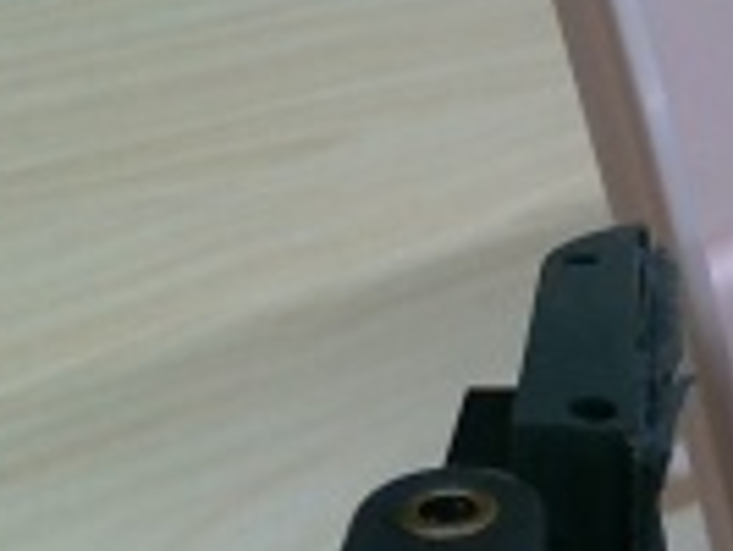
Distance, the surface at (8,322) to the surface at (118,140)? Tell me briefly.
The estimated distance from the surface at (118,140) to the surface at (8,322) is 76 millimeters.
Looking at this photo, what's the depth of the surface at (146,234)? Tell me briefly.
The range from the camera to the surface at (146,234) is 379 millimeters.
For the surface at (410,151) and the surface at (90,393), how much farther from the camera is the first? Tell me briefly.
With the surface at (90,393) set to zero depth, the surface at (410,151) sits at 61 millimeters.
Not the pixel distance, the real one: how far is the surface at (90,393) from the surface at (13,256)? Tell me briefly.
Between the surface at (90,393) and the surface at (13,256), the distance is 57 millimeters.
